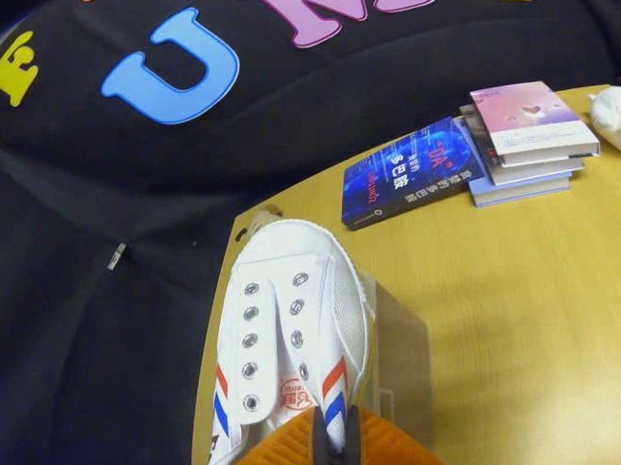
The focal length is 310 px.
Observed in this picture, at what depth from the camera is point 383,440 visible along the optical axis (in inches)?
3.56

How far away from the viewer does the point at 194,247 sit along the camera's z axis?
1.13 meters

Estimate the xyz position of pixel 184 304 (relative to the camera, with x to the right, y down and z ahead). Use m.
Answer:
(-0.490, 0.297, 1.101)

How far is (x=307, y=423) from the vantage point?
10.7cm

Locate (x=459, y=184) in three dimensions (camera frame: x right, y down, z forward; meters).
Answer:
(0.233, -0.098, 0.456)

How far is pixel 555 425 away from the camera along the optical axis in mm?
186

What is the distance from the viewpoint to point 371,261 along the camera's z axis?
0.52 meters

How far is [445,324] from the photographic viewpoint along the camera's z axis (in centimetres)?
36.4

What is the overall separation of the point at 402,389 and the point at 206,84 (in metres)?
0.81

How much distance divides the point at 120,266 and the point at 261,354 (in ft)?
3.52

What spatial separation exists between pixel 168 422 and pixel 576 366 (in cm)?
106.7

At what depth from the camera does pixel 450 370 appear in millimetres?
316

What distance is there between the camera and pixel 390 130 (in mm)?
765

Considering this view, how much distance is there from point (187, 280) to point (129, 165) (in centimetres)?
54.8

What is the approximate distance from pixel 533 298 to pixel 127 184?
43.45 inches

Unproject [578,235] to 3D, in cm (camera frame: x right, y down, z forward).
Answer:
(36.6, -1.7, 31.7)

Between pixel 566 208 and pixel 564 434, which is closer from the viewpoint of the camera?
pixel 564 434

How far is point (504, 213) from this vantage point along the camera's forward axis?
419 mm

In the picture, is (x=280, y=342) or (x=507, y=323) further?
(x=507, y=323)

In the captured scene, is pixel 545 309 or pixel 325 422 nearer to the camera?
pixel 325 422

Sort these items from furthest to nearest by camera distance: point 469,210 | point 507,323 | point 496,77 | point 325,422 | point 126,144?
point 126,144 → point 496,77 → point 469,210 → point 507,323 → point 325,422

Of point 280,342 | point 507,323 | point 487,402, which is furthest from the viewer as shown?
point 507,323

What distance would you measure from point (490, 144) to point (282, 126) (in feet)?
1.69
